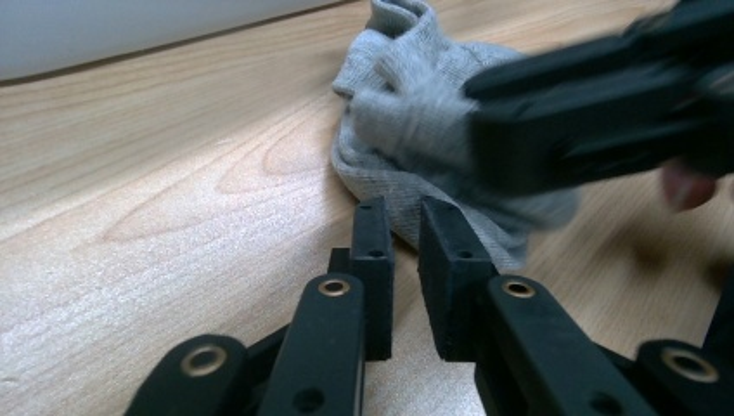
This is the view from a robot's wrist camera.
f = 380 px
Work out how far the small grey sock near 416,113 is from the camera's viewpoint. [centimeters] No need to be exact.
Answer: 9 centimeters
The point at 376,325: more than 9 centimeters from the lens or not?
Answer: nope
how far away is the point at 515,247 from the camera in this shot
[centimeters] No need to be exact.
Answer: 11 centimeters
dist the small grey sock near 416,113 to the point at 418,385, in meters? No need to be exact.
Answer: 0.07 meters
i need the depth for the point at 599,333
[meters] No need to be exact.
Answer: 0.12 meters
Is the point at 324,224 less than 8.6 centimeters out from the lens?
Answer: nope
